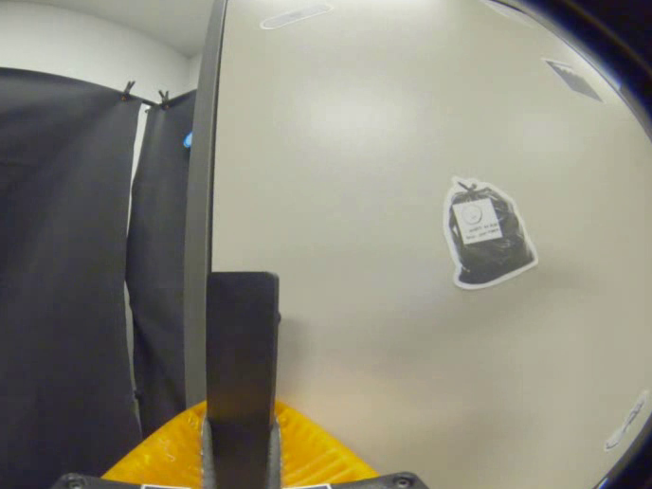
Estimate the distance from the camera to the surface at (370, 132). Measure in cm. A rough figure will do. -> 14
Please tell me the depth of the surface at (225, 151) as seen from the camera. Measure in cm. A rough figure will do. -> 17
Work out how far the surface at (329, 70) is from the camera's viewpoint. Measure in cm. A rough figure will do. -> 15
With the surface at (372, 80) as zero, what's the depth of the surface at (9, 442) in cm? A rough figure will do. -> 14
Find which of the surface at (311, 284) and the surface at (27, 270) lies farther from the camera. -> surface at (27, 270)
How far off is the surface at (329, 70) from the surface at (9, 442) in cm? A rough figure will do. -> 109
